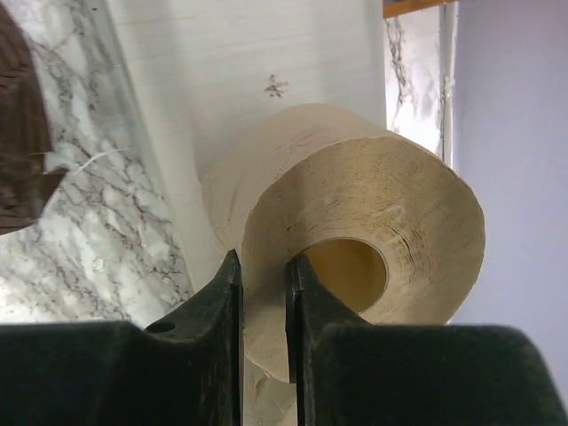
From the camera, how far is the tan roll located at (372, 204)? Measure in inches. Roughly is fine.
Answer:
5 in
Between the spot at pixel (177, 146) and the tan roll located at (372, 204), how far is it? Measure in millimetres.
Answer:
133 mm
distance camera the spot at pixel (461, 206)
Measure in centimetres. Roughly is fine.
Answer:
13 cm
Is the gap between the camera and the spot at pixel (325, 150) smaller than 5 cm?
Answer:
no
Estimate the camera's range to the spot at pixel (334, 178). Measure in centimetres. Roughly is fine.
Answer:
12 cm
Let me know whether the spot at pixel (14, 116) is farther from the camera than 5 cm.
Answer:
yes
